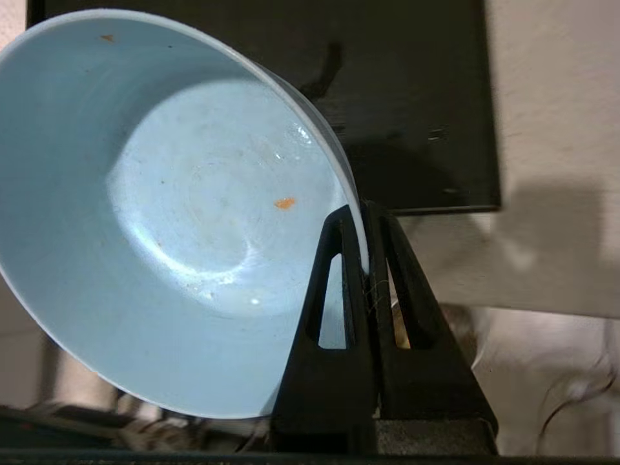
Measured in 3D, the distance from the tray at pixel (415, 96) to the spot at pixel (421, 220) is 8.9 centimeters.
When the tray at pixel (415, 96) and the dish at pixel (156, 214) are compared by distance to the camera, the closer is the dish.
Relative to the camera, the spot at pixel (564, 230) sits at a depth of 27.0 centimeters.
In this image, the depth of the spot at pixel (405, 206) is roughly 29.0 centimeters.
Measured from the camera, the spot at pixel (555, 233) is 27.1 centimeters away.
Given the spot at pixel (538, 420) and the spot at pixel (356, 133), the farther one from the lens is the spot at pixel (538, 420).
Measured point to point, the spot at pixel (356, 133) and the dish at pixel (156, 214) are 16.4 centimeters apart.
